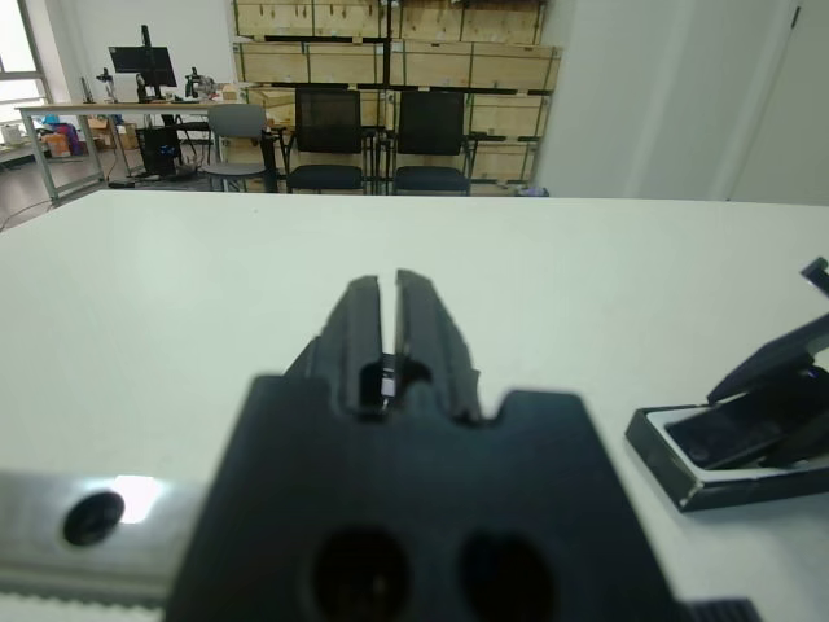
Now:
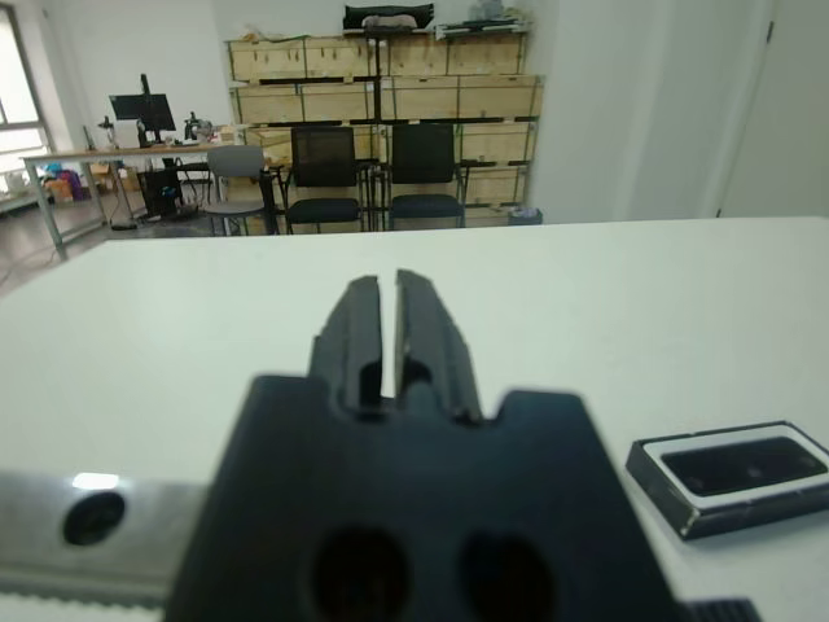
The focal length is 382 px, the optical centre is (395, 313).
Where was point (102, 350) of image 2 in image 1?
[92, 298]
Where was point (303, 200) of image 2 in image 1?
[305, 165]
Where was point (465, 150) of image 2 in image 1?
[475, 122]
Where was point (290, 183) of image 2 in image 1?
[293, 147]
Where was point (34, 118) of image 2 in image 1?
[31, 68]
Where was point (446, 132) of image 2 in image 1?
[456, 102]
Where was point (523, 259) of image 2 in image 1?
[531, 230]
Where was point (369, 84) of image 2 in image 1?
[379, 46]
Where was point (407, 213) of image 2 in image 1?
[411, 185]
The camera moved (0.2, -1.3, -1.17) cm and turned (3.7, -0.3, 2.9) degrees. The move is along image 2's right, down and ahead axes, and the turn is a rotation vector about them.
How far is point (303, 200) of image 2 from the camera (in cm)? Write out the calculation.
Same point in image 1: (305, 165)
Lens distortion: small
Corrected for the turn = (305, 165) rotated by (-3.7, 0.3, -2.9) degrees = (302, 197)
Parallax in y = 197 − 200 = -3 px, too small to triangulate
Depth by eye ≈ 284.5 cm
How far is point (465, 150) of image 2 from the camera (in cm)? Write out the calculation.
Same point in image 1: (475, 122)
Lens distortion: small
Corrected for the turn = (475, 122) rotated by (-3.7, 0.3, -2.9) degrees = (466, 148)
Parallax in y = 148 − 150 = -2 px, too small to triangulate
Depth by eye ≈ 299.3 cm
